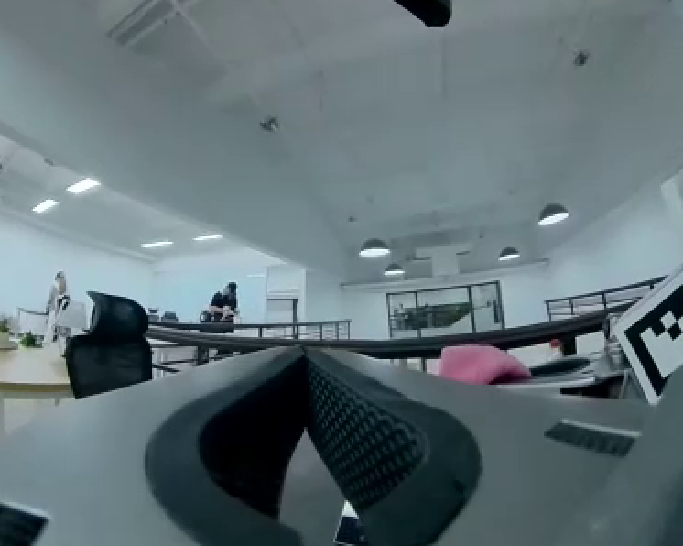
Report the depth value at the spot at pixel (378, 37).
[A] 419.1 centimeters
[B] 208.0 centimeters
[B] 208.0 centimeters

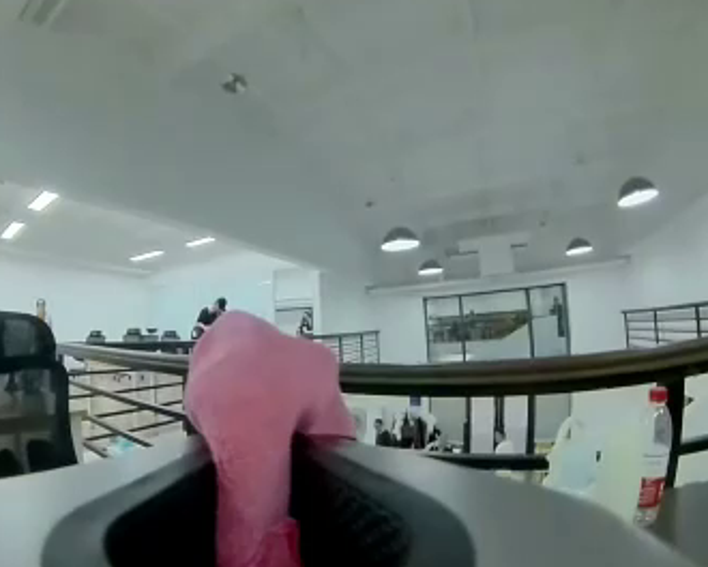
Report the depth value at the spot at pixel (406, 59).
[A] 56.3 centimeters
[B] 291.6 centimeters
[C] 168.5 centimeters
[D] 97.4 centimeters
[B] 291.6 centimeters

